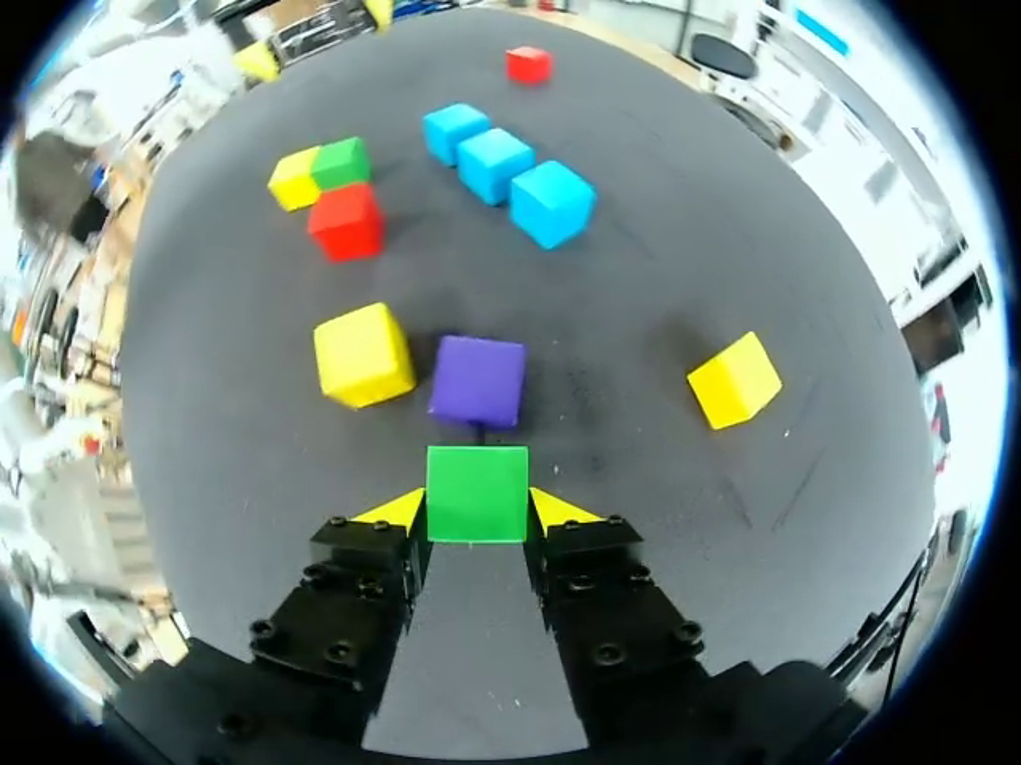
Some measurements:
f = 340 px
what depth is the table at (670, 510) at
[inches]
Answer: 5 in.
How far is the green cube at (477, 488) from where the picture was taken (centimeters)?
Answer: The depth is 9 cm.
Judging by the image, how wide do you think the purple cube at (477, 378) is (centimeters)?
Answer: It measures about 3 cm.
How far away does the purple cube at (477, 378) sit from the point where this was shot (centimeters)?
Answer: I'd say 12 cm.
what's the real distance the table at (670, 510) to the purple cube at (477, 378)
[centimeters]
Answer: Roughly 11 cm.
